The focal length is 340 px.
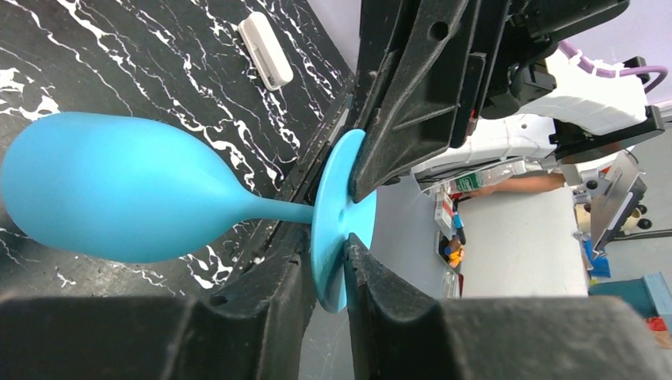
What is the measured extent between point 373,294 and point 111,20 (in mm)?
421

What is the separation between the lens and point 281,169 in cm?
51.0

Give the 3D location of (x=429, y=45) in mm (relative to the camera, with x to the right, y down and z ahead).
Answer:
(43, -64, 146)

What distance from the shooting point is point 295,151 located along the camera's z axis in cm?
54.1

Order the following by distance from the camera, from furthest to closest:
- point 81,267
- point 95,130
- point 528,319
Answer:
point 81,267
point 95,130
point 528,319

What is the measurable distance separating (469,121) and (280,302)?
0.16 meters

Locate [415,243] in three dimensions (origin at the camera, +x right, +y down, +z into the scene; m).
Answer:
(0.201, 0.117, 0.803)

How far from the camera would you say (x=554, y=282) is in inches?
88.60

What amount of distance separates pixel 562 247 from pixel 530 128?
234.8 centimetres

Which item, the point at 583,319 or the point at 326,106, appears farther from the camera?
the point at 326,106

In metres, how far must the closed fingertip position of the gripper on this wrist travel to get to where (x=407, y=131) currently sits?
0.07

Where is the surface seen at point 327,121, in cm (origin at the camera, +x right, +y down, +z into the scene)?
(-0.4, -13.1, 62.5)

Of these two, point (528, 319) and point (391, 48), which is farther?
point (391, 48)

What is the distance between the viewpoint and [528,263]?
243.2cm

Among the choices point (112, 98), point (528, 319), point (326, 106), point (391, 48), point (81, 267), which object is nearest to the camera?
point (528, 319)

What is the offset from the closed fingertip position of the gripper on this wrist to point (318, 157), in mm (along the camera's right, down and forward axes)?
(-17, -78, 434)

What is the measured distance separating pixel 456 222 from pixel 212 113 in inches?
31.14

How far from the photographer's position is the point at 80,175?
0.362 feet

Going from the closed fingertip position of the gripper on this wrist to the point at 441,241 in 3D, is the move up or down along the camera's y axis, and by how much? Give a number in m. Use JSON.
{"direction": "down", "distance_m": 0.113}

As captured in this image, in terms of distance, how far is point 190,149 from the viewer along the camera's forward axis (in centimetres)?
13.5

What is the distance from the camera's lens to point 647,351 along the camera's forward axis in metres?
0.03

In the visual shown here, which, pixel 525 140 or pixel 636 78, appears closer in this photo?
pixel 636 78

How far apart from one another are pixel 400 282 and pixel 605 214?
0.85 m

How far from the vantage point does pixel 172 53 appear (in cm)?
40.5

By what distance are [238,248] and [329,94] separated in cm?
35.4

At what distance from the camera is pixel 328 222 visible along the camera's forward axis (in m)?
0.13

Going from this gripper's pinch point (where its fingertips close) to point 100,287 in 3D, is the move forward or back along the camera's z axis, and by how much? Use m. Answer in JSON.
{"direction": "forward", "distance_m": 0.154}
